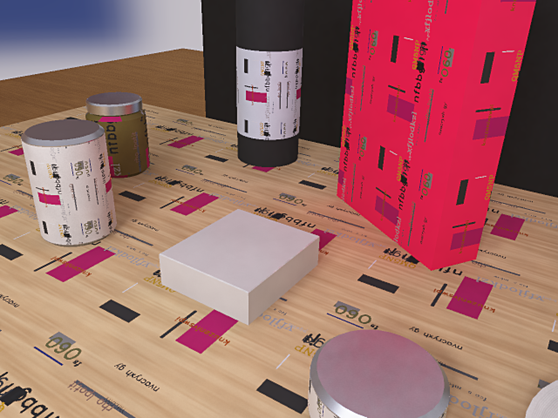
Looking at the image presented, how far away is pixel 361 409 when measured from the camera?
0.285 meters

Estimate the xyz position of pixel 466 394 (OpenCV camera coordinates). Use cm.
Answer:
(12.6, 12.5, 34.3)

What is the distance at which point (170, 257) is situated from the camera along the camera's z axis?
0.428 metres

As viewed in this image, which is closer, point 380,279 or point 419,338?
point 419,338

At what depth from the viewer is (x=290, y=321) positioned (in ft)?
1.336

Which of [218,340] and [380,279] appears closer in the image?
[218,340]

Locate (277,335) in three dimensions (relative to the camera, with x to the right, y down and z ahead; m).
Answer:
(-0.001, 0.098, 0.392)

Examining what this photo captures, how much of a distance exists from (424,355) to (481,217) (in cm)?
19.8

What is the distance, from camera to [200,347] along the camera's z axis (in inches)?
14.90

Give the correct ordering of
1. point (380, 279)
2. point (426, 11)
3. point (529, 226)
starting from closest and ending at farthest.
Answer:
point (426, 11)
point (380, 279)
point (529, 226)

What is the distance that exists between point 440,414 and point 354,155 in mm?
333

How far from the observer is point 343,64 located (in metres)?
1.025

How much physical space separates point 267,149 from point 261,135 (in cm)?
2.1

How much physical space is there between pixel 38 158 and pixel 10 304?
13.0cm

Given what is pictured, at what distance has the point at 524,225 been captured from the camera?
56.8 cm

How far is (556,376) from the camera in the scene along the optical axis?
1.182ft

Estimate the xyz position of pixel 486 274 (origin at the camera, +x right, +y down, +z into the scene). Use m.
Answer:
(0.194, 0.062, 0.476)

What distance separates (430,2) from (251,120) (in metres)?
0.309

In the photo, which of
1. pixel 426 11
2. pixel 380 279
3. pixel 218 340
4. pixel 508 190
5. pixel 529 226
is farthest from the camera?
pixel 508 190

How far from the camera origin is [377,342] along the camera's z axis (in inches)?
13.21

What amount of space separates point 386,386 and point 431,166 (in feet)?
0.726

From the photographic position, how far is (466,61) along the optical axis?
0.397m

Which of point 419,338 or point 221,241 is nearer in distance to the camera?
point 419,338
